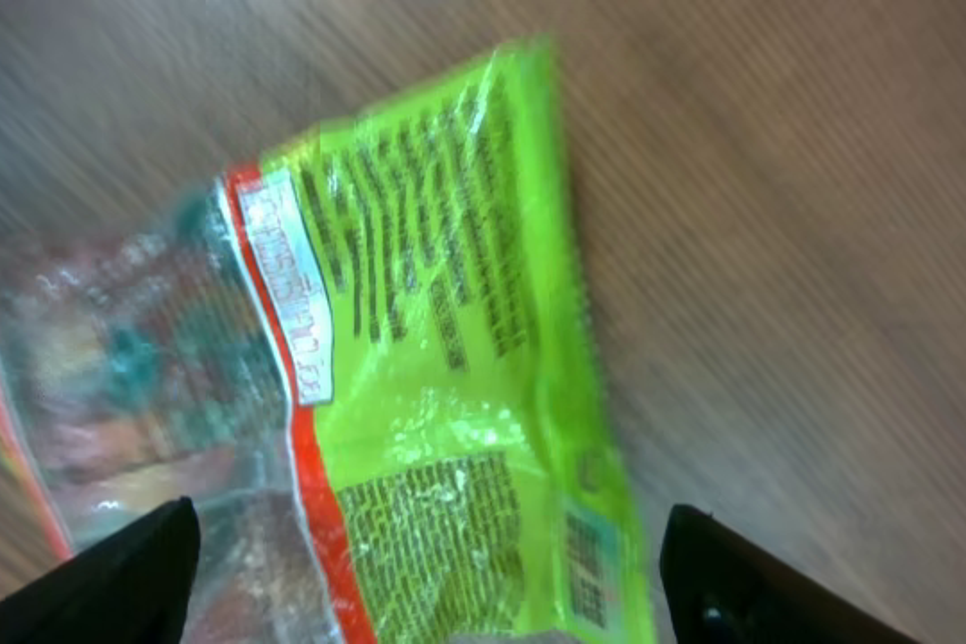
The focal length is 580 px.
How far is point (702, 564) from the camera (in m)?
0.081
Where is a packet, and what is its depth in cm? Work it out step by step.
Position in the image: (301, 356)
Opposite edges: (2, 450), (588, 341)
Apparent size = sqrt((588 - 2)**2 + (450 - 341)**2) = 596 px
True size ~ 16.1 cm
Distance = focal length * true size / apparent size = 580 * 16.1 / 596 = 15.7 cm
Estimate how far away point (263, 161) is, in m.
0.137
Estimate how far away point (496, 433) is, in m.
0.148
